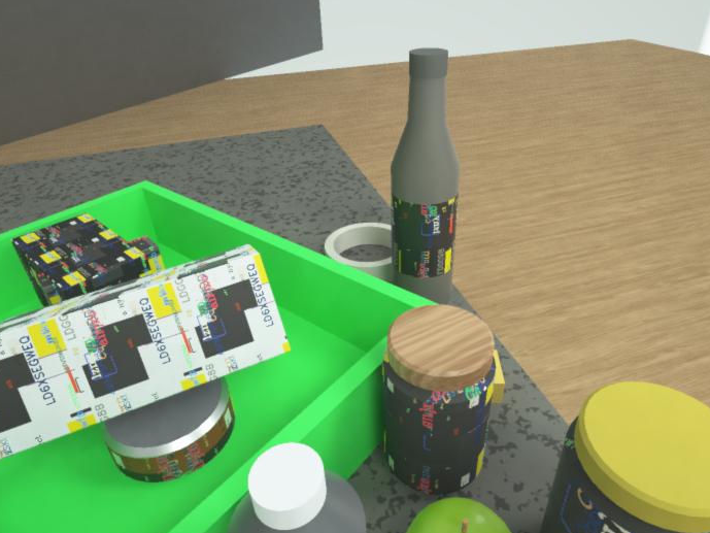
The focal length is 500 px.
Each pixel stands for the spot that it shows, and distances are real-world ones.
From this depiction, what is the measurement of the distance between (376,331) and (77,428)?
0.22 meters

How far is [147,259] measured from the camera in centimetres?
44.5

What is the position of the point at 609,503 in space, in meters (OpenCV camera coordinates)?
(0.105, 0.098, 0.205)

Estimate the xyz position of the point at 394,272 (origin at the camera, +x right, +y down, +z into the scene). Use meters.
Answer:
(0.038, 0.006, 0.481)

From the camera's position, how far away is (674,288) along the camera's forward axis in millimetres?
1626

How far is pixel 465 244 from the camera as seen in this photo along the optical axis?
1915mm

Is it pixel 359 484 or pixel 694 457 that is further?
pixel 359 484

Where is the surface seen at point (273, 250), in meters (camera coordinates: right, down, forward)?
(-0.073, -0.015, 0.457)

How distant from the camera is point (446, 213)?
0.43 meters

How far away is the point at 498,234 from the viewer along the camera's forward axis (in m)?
1.97

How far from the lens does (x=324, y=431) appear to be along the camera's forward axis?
0.29 metres

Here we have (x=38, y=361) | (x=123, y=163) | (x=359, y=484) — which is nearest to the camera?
(x=38, y=361)

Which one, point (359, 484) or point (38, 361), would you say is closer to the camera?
point (38, 361)

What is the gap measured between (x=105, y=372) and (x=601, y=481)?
263mm

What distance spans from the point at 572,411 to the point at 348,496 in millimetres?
1172

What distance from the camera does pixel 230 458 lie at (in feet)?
1.16

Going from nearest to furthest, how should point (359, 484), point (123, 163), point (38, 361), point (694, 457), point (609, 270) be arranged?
point (694, 457) → point (38, 361) → point (359, 484) → point (123, 163) → point (609, 270)

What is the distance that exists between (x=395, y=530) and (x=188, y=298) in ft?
0.62

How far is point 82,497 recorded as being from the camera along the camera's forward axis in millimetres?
337

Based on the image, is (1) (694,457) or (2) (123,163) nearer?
(1) (694,457)

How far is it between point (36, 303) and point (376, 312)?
1.178 feet

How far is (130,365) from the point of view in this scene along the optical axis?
299mm

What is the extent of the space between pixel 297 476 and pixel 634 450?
139mm
